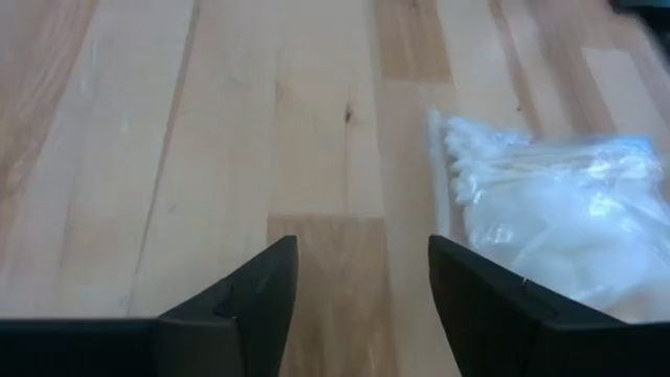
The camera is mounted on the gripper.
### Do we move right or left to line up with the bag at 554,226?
right

